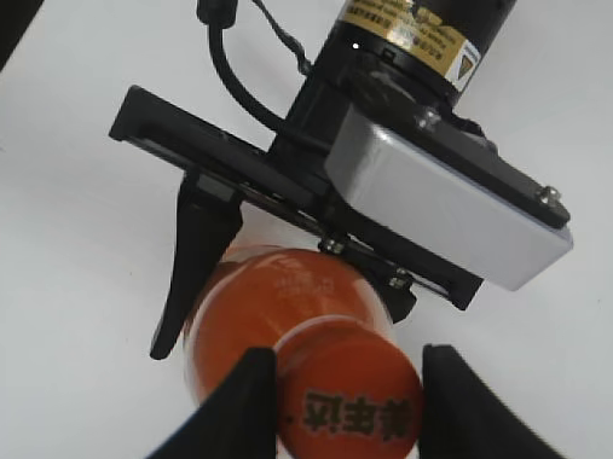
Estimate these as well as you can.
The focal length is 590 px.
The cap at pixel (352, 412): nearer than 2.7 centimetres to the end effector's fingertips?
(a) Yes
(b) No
(a) Yes
